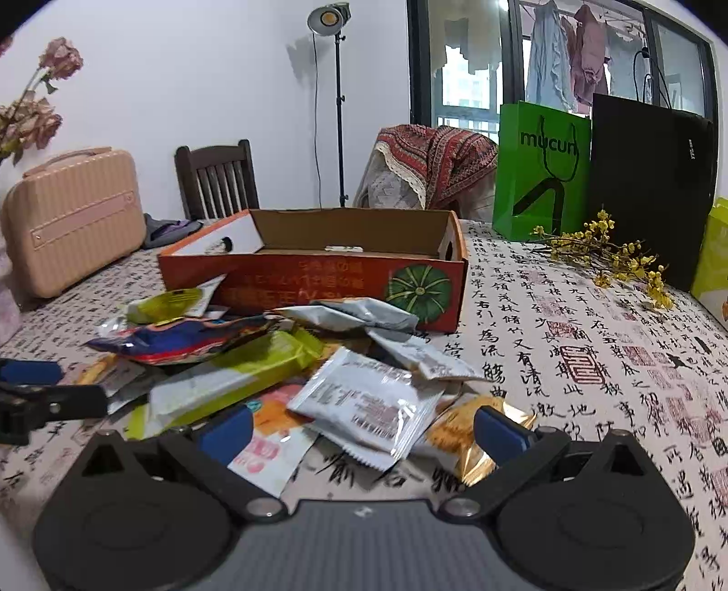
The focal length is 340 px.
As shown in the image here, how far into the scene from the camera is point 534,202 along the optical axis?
21.03 inches

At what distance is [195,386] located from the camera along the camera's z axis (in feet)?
0.69

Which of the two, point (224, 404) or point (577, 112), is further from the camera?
point (577, 112)

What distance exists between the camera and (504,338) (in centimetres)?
29.4

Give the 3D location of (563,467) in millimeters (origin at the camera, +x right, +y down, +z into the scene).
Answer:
(54, 38, 74)

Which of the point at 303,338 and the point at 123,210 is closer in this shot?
the point at 303,338

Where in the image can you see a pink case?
[73, 218]

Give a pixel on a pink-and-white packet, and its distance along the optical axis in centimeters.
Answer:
(269,446), 19.1 centimeters

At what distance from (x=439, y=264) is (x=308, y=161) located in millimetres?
1836

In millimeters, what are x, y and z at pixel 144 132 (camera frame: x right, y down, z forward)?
(-618, -554, 682)

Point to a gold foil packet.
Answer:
(468, 436)

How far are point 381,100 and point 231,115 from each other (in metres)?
0.92

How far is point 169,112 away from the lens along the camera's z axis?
2.445ft

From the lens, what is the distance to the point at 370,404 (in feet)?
0.64

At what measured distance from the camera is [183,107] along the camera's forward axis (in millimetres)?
795

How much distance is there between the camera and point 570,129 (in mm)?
451

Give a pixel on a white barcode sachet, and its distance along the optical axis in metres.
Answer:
[368, 404], 0.195 metres

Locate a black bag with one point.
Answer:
(650, 181)

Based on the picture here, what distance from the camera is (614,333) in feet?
0.97

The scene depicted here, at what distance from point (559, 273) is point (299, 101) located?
1761mm

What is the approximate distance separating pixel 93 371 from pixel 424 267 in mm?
301

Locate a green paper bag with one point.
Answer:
(541, 172)

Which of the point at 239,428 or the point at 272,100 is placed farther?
the point at 272,100
